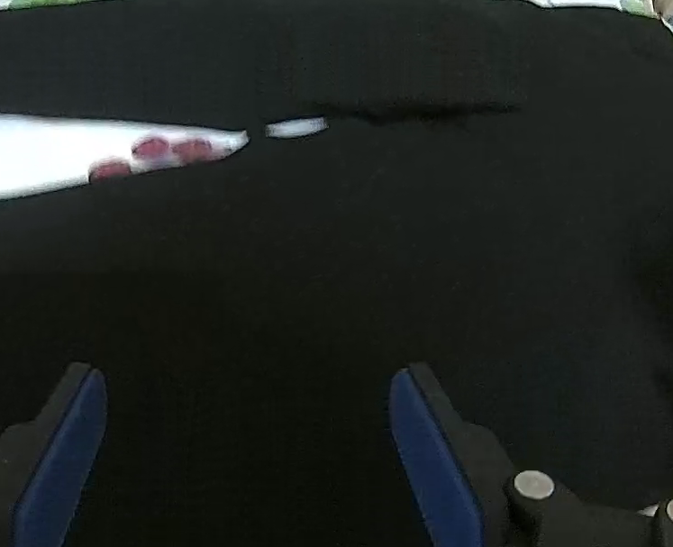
> Please compare the spot at pixel 479,393 and the spot at pixel 441,494 and say which is nearer to the camera. Tell me briefly.
It looks like the spot at pixel 441,494 is nearer.
> What depth would a depth sensor at the camera report for the spot at pixel 471,375? Tell me briefly.
191 mm.
> How far would I have to move to get from the spot at pixel 479,393 to the spot at pixel 426,460 in a straight line? Tell me briefly.
~96 mm
> Find the depth of the spot at pixel 216,436. Tell me briefly.
It's about 167 mm away.
> Can you estimate how far the spot at pixel 441,494 is from the spot at pixel 312,386? Tell me briefly.
About 96 mm, straight-line.
> What's the camera depth reading for the spot at pixel 312,386? Tell me briefly.
182 mm.
> How far from the spot at pixel 111,404 is the spot at pixel 216,436? Tell me briefly.
It comes to 37 mm.
> distance camera the spot at pixel 426,460
Tell me briefly.
The camera is 98 mm from the spot at pixel 426,460.
